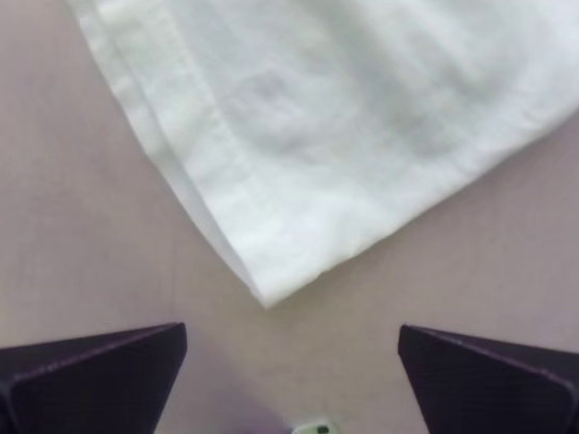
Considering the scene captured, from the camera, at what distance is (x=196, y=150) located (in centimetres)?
12.9

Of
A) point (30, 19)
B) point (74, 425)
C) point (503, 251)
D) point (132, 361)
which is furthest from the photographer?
point (503, 251)

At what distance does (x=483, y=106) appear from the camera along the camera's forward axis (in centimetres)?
13.3

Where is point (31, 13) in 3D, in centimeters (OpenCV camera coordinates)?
(-9.8, -8.1, 9.6)

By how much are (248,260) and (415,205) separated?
74 millimetres

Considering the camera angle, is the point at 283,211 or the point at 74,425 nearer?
the point at 74,425

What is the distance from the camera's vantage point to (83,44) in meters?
0.107

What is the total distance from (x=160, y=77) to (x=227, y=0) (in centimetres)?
3.6

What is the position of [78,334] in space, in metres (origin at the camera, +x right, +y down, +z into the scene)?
(-0.108, 0.058, 0.157)

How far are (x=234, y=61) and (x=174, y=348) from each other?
95mm

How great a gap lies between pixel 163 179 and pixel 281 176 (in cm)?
4.4

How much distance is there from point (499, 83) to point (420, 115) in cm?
4.2

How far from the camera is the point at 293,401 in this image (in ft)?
0.628

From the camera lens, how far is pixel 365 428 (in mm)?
213

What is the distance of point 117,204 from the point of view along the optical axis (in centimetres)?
13.3

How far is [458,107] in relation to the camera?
0.433 feet

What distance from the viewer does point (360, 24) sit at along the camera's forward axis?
11.6 cm

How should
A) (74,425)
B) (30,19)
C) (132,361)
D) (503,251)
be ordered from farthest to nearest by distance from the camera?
(503,251) → (30,19) → (132,361) → (74,425)

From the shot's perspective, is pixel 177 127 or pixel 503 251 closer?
pixel 177 127

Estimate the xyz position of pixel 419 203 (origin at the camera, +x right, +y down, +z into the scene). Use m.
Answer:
(0.055, -0.006, 0.147)

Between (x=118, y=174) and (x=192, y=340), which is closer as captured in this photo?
(x=118, y=174)

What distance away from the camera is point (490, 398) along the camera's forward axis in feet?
0.194

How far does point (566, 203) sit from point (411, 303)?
106 mm
